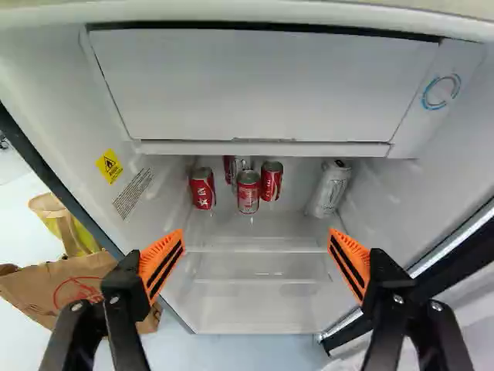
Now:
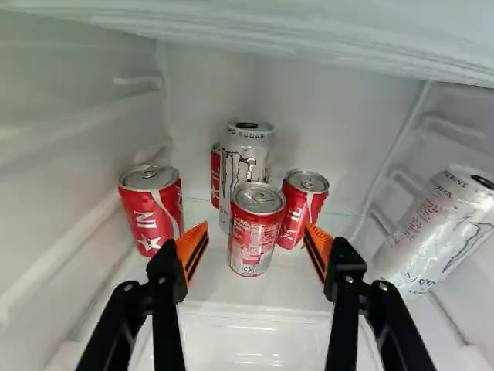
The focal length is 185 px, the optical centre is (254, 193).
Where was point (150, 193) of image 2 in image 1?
[202, 180]
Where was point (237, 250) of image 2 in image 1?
[241, 202]
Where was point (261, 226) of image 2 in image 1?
[250, 189]
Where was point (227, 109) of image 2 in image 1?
hidden
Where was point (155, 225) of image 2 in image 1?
[205, 193]
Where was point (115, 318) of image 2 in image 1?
on the gripper
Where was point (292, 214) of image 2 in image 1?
[266, 183]
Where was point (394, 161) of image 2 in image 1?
hidden
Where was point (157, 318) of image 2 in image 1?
on the gripper
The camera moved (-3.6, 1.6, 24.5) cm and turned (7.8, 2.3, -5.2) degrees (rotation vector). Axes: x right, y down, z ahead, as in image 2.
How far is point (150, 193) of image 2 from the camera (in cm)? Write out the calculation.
Same point in image 1: (202, 180)
Lens distortion: small
Without the rotation = (202, 180) rotated by (-7.8, -2.3, 5.2) degrees = (194, 200)
Disparity in x = 194 - 150 = 44 px
Pixels from centre = 194 - 254 = -60 px
Depth = (focal length * move right - pixels from centre * move ahead) / disparity = (185 * (-3.6) - (-60) * 24.5) / 44 = (-666 - (-1470)) / 44 = 804 / 44 = 18.3 cm
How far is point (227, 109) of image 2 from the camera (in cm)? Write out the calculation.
Same point in image 1: hidden, so can't triangulate
Estimated depth ≈ 28.2 cm
